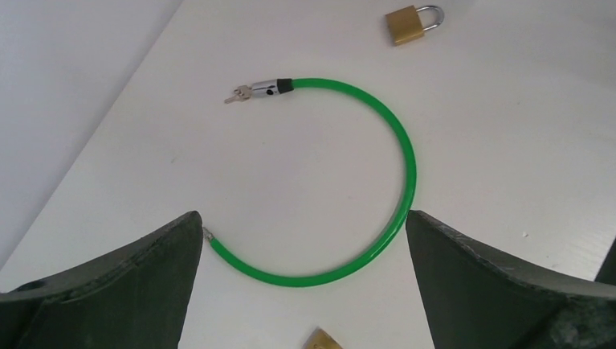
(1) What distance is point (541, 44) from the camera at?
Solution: About 41.5 cm
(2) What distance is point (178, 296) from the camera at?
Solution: About 12.0 cm
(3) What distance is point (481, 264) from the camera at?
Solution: About 8.7 cm
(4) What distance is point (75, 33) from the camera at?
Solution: About 50.3 cm
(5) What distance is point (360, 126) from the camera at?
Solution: About 45.3 cm
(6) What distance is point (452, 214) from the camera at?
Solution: About 39.2 cm
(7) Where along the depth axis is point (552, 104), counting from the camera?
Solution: About 39.4 cm
